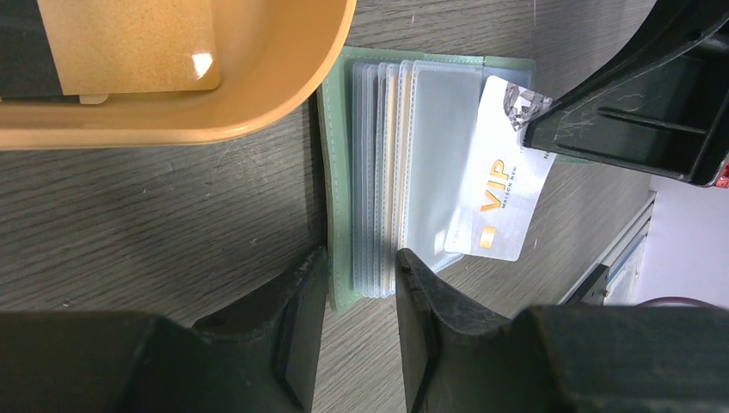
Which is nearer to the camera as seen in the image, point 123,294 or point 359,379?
point 123,294

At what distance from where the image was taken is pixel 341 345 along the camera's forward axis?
174mm

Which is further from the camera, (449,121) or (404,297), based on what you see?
(449,121)

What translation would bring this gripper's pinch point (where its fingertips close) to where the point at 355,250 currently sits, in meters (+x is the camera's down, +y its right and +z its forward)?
(-0.001, -0.001, 0.002)

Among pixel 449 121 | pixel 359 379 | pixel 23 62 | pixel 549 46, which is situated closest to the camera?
pixel 23 62

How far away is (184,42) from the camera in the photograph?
0.093 m

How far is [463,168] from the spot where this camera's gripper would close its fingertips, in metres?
0.067

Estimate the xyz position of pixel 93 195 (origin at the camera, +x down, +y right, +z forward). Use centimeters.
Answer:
(-0.3, -7.1, 9.6)

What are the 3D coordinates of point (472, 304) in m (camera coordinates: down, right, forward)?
(0.022, 0.026, 0.088)

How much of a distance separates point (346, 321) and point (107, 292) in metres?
0.099

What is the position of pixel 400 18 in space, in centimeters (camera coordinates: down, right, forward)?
(-7.7, 1.5, 14.9)

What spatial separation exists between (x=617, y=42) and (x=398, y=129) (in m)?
0.293

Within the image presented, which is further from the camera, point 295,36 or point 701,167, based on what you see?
point 701,167

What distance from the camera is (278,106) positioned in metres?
0.077

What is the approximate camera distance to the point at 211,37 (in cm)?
9.7

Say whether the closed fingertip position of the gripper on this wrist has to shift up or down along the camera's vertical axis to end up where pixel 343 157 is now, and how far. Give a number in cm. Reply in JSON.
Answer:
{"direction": "up", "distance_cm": 3.7}

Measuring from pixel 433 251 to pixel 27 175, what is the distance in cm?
14.2

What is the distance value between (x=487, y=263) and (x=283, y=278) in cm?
18.2

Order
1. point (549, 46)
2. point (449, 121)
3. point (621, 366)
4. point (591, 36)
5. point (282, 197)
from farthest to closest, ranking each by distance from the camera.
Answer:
point (591, 36), point (549, 46), point (449, 121), point (282, 197), point (621, 366)

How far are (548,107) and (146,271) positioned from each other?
0.185 metres

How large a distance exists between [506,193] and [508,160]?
1.7cm

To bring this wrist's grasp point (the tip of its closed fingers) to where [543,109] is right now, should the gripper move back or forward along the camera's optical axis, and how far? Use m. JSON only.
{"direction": "forward", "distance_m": 0.033}

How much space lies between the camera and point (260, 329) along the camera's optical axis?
2.65 inches

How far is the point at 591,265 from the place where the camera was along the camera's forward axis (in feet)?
1.399

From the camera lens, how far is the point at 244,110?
0.080 meters

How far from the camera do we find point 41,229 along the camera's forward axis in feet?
0.297

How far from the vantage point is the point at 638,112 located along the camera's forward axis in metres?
0.181
